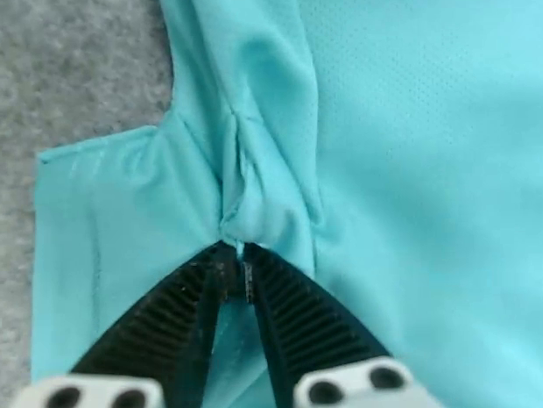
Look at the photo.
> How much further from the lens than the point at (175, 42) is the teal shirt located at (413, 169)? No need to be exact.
2cm
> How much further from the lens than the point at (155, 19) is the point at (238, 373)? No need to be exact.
4cm
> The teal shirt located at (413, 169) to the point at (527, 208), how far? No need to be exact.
4cm
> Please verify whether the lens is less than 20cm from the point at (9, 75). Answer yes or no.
yes
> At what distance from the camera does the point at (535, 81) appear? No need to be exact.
11cm
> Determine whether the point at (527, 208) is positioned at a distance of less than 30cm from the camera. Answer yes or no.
yes
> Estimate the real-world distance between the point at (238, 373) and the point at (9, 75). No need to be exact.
11cm
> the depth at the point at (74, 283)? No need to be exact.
12cm
